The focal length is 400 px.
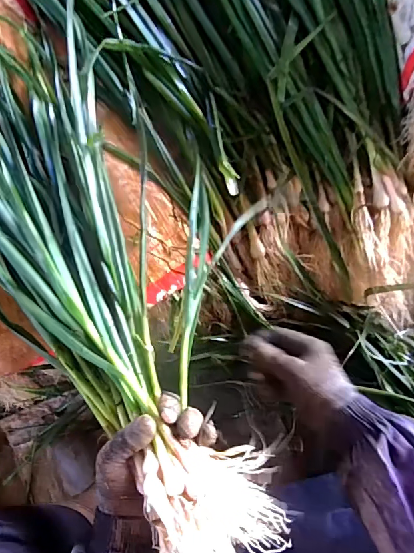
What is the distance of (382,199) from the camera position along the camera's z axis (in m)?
0.51

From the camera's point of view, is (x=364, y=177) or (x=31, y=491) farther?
(x=31, y=491)

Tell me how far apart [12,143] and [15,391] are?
1.143 feet

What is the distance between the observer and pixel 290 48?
1.715 feet

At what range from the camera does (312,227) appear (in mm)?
517

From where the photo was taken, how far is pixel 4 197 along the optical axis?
0.41 m

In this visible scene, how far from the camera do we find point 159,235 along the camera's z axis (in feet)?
1.57

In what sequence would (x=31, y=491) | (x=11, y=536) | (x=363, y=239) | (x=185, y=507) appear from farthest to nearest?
(x=31, y=491) → (x=363, y=239) → (x=11, y=536) → (x=185, y=507)

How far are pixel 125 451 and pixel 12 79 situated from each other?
1.435 feet

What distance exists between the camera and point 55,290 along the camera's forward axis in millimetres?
352

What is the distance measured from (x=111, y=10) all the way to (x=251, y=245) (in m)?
0.30

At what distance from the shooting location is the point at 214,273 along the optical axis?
0.49m

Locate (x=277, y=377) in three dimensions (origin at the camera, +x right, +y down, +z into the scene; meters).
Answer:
(0.066, 0.104, 0.384)

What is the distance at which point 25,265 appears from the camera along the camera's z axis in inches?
14.03

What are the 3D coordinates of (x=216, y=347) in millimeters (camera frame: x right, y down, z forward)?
(8, 100, 512)

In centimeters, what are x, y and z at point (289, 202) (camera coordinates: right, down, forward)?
(8.7, -6.9, 51.6)

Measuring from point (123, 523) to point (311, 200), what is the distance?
0.40 m

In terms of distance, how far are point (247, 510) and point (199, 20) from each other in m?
0.53

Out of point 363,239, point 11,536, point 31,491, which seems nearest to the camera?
point 11,536

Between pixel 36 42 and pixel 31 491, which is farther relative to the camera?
pixel 31 491

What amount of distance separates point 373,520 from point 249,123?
0.44m

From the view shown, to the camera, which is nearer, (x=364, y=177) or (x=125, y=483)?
(x=125, y=483)

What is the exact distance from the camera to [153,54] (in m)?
0.53
